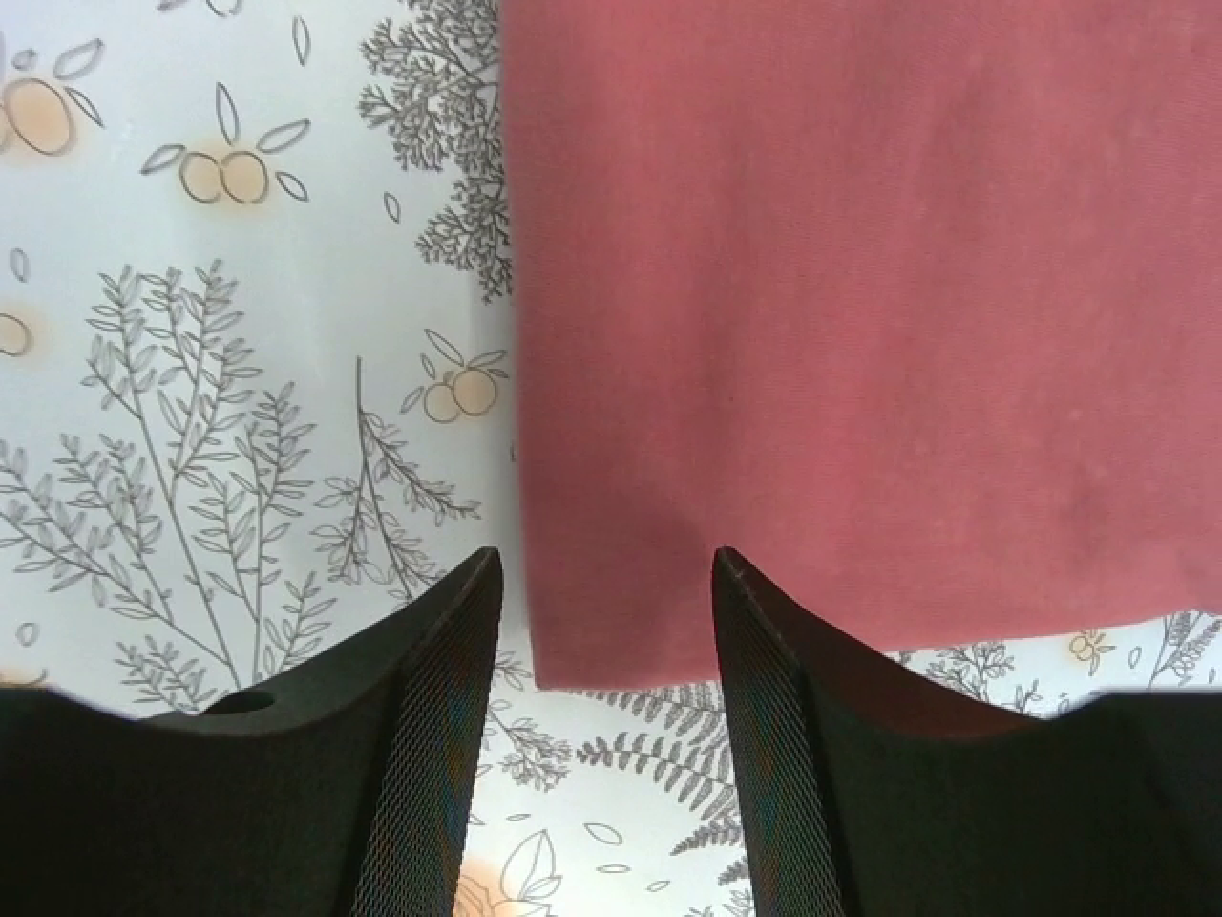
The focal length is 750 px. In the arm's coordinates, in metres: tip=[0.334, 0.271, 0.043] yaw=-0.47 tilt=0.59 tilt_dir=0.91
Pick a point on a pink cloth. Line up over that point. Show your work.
Pink cloth: pixel (871, 262)
Going straight down, the gripper lands at: (594, 524)
Error right in the picture ≈ 0.057 m
Error up in the picture ≈ 0.057 m
Picture right, in the arm's axes = (cos(yaw), sin(yaw)) = (cos(-0.47), sin(-0.47)) = (0.892, -0.453)
Picture up, in the arm's axes = (-sin(yaw), cos(yaw)) = (0.453, 0.892)
Move = error right × picture right + error up × picture up = 0.057 × (0.892, -0.453) + 0.057 × (0.453, 0.892) = (0.077, 0.025) m
New position = tip + move = (0.334, 0.271) + (0.077, 0.025) = (0.411, 0.296) m
Length of the move = √(0.077² + 0.025²) = 0.081 m
Lined up to begin with (within 0.02 m)? 0.081 ≥ 0.02, so no
